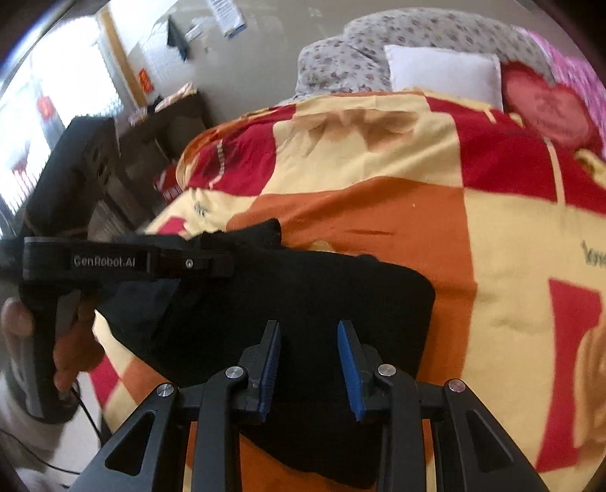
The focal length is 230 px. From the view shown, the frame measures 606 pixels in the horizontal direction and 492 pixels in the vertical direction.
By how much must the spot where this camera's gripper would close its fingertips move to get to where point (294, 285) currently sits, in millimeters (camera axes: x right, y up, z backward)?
(-7, 26, -15)

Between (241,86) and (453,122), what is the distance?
5.079 feet

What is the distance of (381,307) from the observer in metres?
0.12

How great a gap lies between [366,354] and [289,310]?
59 mm

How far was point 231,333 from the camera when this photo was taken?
14.3 centimetres

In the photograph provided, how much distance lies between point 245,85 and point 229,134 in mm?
1254

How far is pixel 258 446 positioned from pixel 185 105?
1.88 metres

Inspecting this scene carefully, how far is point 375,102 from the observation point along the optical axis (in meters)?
0.32

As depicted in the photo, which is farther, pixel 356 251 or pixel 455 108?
pixel 455 108

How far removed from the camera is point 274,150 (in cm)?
31.9

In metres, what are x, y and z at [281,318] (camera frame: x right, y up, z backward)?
(-0.013, -0.029, -0.136)

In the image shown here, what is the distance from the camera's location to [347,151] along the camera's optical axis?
256 millimetres

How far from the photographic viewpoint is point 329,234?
0.686 ft

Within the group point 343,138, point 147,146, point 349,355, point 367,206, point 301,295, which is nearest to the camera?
point 349,355

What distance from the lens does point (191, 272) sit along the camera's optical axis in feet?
0.47

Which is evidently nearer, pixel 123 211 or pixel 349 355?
pixel 349 355

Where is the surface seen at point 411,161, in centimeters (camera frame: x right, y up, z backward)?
(11.3, 11.3, -21.0)

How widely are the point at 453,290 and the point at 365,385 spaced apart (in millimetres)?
113

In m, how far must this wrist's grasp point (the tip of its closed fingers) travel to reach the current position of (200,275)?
0.08

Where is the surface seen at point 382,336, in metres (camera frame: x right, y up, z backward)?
(0.040, -0.035, -0.113)

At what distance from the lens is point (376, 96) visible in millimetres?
331

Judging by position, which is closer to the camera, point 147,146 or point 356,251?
point 356,251

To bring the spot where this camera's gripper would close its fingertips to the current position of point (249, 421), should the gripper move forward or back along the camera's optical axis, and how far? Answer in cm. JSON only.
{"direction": "back", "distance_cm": 6.5}

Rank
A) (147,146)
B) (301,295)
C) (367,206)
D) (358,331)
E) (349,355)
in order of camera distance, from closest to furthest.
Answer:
(349,355)
(358,331)
(301,295)
(367,206)
(147,146)

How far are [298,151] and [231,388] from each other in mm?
305

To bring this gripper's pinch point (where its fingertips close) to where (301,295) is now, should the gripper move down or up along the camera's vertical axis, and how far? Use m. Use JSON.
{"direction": "up", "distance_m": 0.021}

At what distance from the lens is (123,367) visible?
0.582 ft
